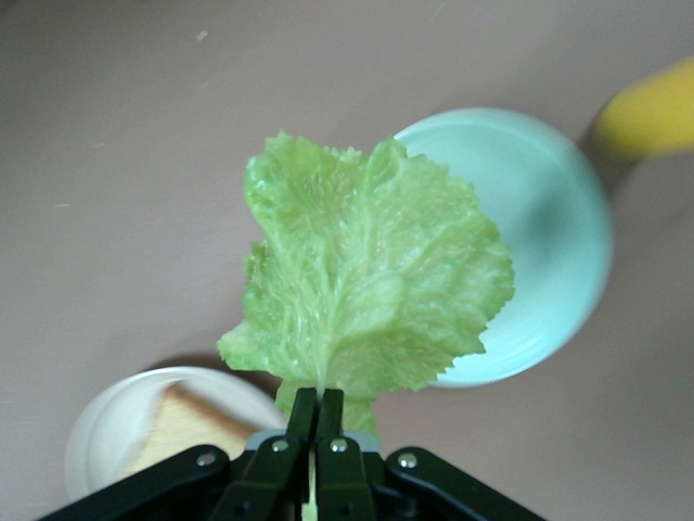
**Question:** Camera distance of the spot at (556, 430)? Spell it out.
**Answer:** thirty-five centimetres

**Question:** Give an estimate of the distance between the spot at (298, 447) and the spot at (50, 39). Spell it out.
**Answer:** thirty-eight centimetres

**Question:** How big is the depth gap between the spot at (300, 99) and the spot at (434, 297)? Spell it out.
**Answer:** sixteen centimetres

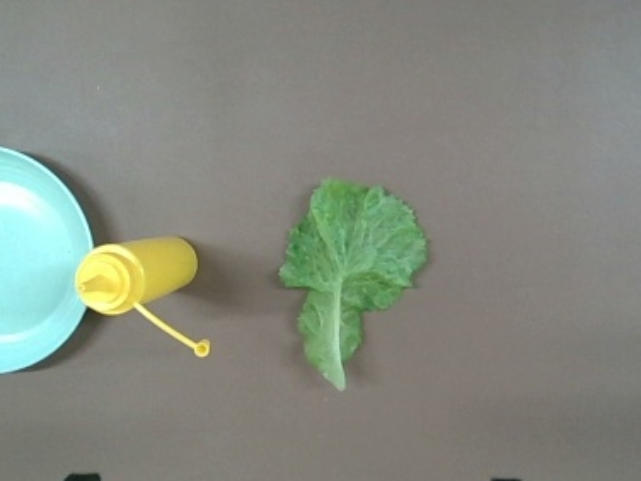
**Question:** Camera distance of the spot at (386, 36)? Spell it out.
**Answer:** fifty-six centimetres

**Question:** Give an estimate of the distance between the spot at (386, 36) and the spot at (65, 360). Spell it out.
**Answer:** forty centimetres

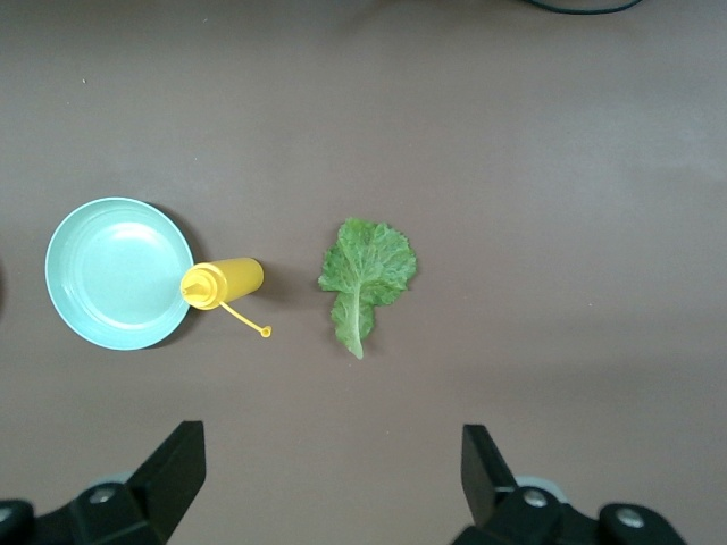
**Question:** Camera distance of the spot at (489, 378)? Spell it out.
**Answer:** fifty-seven centimetres

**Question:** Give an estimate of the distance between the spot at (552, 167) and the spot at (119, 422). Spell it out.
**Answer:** sixty-seven centimetres

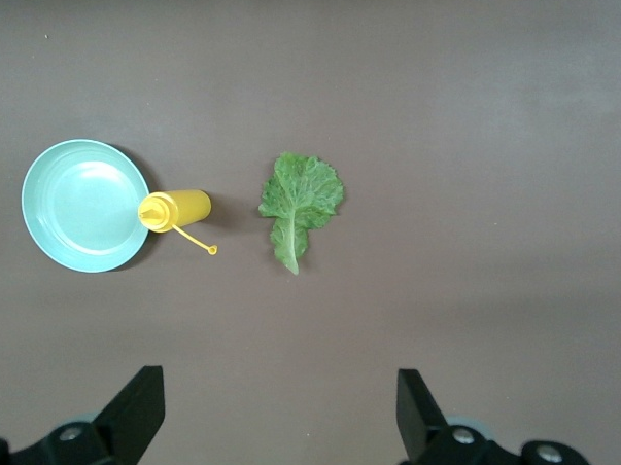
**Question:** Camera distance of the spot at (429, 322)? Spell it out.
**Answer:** sixty-one centimetres

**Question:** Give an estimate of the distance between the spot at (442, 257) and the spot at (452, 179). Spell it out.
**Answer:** twelve centimetres

